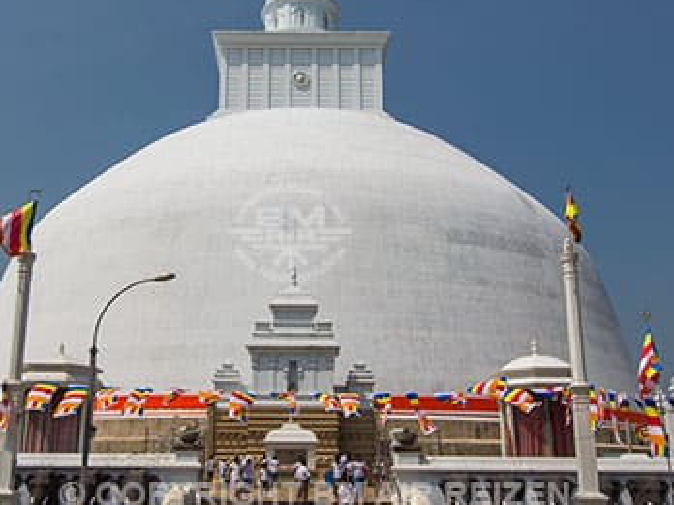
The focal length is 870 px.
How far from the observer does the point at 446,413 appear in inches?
1354

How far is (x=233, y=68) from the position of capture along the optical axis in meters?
55.7

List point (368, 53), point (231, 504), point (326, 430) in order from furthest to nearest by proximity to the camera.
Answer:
point (368, 53), point (326, 430), point (231, 504)

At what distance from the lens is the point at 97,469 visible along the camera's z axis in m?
24.1

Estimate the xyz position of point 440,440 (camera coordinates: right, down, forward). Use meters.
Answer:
(3.93, 7.16, 33.73)

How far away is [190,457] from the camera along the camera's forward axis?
24037 millimetres

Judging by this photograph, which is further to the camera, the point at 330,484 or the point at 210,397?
the point at 210,397

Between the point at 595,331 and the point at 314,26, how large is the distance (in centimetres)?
2767

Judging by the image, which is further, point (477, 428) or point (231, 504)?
point (477, 428)

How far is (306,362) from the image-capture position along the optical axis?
3565 cm

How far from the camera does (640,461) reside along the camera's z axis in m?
26.6

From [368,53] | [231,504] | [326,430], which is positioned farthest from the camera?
[368,53]

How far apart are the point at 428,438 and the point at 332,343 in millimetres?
5441

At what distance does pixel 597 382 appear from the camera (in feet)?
131

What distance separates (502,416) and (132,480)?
1528 centimetres

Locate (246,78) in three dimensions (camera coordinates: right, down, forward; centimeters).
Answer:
(-581, -1122, 5560)

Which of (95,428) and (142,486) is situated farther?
(95,428)

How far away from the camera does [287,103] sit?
55.3 metres

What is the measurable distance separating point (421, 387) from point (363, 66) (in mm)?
26861

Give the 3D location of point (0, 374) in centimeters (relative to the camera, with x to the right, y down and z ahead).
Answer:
(-1528, 554, 3899)

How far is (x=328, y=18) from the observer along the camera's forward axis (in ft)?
191

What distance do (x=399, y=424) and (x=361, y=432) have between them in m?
1.60

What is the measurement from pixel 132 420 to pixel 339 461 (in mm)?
9218
